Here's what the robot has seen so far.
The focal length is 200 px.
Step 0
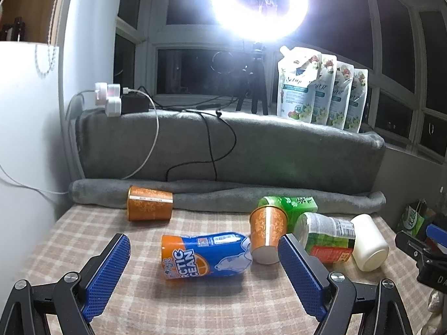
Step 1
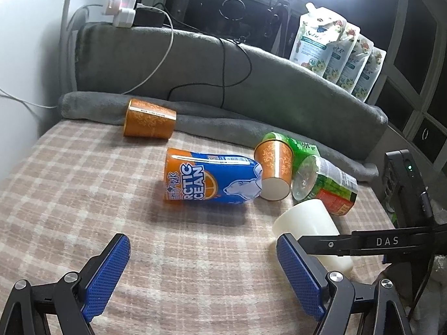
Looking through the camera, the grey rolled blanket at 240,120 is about 390mm away.
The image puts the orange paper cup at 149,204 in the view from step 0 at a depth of 355mm.
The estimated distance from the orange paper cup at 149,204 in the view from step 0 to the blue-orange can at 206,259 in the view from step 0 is 160mm.
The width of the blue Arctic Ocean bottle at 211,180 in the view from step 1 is 56mm.
